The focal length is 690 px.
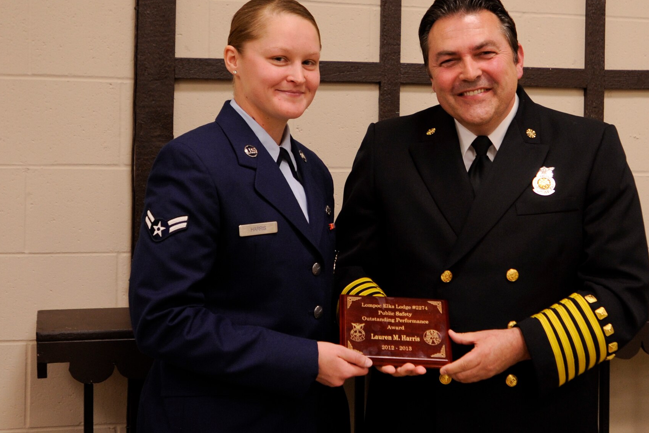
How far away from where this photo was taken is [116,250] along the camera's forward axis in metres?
2.24

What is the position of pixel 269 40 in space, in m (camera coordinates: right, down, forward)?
(-0.11, -0.37, 1.44)

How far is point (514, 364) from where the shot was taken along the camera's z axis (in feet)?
4.97

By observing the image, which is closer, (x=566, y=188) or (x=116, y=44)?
(x=566, y=188)

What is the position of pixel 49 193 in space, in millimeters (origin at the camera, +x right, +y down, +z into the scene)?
(-874, -72, 2181)

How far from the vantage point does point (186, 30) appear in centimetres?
224

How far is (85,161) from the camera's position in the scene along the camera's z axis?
220cm

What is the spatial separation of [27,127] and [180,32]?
1.86 ft

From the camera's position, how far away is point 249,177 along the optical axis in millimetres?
1424

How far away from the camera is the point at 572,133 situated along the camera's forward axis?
1622 millimetres

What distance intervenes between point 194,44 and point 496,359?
1410 mm

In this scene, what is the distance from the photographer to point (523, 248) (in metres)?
1.54

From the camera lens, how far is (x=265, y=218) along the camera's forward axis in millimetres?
1421

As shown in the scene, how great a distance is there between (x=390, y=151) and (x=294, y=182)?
0.31 m

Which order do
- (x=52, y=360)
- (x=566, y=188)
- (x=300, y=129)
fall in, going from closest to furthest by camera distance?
(x=566, y=188), (x=52, y=360), (x=300, y=129)

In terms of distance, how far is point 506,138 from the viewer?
5.30 ft

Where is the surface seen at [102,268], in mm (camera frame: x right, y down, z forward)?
(-722, 168, 2234)

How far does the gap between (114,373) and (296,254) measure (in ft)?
3.69

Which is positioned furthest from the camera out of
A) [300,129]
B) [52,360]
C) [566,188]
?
[300,129]

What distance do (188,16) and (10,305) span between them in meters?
1.09

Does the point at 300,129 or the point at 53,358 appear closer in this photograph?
the point at 53,358

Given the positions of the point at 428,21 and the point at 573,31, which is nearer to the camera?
the point at 428,21

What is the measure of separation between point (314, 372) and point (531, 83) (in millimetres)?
1539
